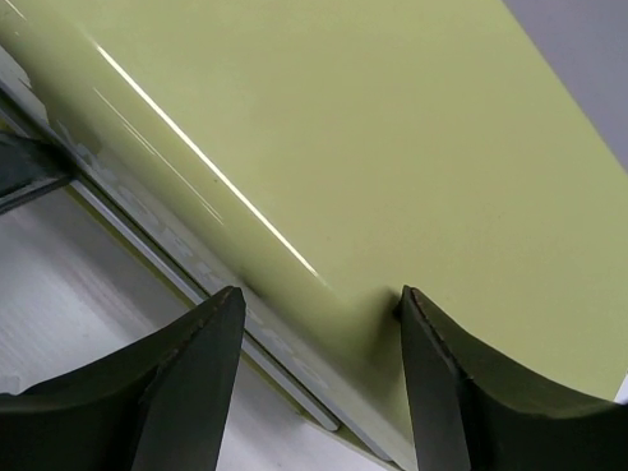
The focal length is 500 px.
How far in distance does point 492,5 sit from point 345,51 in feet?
0.22

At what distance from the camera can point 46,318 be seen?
0.975 feet

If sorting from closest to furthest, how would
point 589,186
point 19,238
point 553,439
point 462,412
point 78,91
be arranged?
1. point 553,439
2. point 462,412
3. point 78,91
4. point 589,186
5. point 19,238

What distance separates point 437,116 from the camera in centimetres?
16.5

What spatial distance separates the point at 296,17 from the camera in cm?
15.0

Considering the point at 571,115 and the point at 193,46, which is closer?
the point at 193,46

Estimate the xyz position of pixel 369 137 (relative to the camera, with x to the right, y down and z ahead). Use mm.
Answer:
(17, -30, 155)

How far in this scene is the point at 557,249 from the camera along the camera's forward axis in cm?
17.7

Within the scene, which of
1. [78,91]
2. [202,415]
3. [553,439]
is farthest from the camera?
[78,91]

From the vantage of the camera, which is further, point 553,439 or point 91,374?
point 91,374

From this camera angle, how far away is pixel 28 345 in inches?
11.51

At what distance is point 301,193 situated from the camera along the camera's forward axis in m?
0.14

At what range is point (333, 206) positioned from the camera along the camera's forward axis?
14.7 centimetres

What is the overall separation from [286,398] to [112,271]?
13.4cm

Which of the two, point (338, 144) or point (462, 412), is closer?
point (462, 412)

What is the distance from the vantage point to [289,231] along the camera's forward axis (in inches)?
5.58

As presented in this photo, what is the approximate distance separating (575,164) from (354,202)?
98 millimetres

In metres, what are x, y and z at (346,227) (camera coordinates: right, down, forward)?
(0.010, -0.002, 0.148)

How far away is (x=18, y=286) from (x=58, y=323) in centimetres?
3.0

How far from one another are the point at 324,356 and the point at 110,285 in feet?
0.68

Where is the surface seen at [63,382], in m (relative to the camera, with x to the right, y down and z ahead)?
(-0.040, 0.024, 0.082)

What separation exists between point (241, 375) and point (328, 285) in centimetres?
21.3

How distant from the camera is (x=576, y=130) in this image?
19.0cm
